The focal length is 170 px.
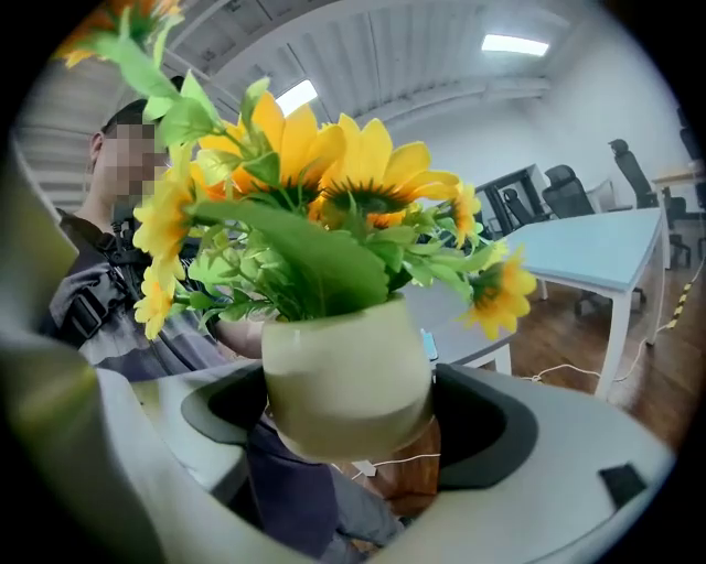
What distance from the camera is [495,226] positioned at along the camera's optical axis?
6.924 ft

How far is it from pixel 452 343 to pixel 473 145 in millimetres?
2884

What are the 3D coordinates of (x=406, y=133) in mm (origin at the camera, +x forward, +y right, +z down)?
(1862, 789, -2112)

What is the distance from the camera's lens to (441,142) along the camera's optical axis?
1.78 meters

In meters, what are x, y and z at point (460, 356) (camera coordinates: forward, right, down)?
(0.371, 0.288, 0.202)

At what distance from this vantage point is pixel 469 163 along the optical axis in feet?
5.78

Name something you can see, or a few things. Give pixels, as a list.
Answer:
- pot [344, 387]

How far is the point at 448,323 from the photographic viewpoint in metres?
0.55

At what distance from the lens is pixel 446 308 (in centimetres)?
65.1

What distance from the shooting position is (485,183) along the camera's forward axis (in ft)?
5.78

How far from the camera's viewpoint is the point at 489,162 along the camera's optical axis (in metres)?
1.68

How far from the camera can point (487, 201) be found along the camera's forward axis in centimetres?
206.5
